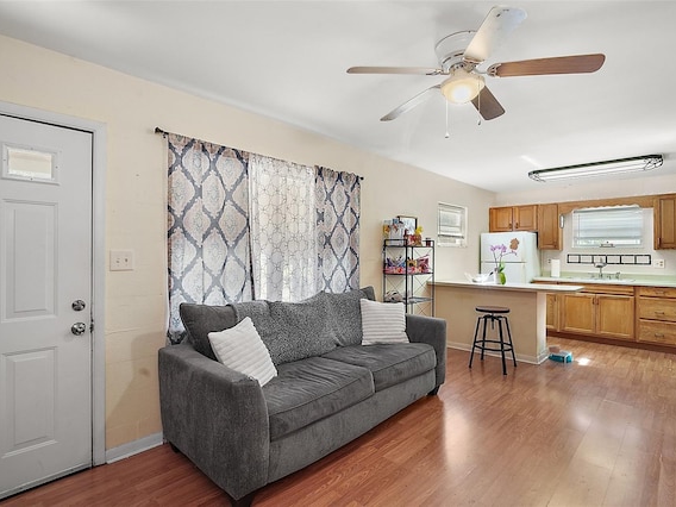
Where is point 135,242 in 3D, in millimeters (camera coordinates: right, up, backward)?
(-1345, 75, -2437)

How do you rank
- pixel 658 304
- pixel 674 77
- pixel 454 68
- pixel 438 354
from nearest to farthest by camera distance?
pixel 454 68 → pixel 674 77 → pixel 438 354 → pixel 658 304

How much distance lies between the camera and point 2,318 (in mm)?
1986

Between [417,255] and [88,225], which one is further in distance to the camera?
[417,255]

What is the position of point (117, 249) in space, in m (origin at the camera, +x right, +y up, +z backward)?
(-1.42, 0.03, -2.36)

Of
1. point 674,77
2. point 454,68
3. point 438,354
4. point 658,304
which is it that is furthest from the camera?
point 658,304

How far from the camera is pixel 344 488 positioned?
6.64 ft

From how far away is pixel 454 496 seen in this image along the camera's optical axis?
1.94 meters

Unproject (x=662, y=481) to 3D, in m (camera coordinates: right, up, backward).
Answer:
(1.82, -1.28, -2.04)

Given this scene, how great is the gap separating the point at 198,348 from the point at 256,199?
1.27 m

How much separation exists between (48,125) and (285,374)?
206cm

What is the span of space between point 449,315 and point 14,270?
14.6 feet

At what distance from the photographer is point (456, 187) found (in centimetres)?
572

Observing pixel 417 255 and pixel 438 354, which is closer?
pixel 438 354

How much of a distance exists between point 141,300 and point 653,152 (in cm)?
526

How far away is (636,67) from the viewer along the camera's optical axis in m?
2.25

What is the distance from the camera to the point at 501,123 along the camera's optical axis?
10.7 feet

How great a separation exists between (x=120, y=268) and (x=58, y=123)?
913 mm

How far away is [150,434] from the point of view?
248cm

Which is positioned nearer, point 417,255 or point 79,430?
point 79,430

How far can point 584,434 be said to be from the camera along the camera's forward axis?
8.41ft

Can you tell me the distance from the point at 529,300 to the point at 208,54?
4048 millimetres

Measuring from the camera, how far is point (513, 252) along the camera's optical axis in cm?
581
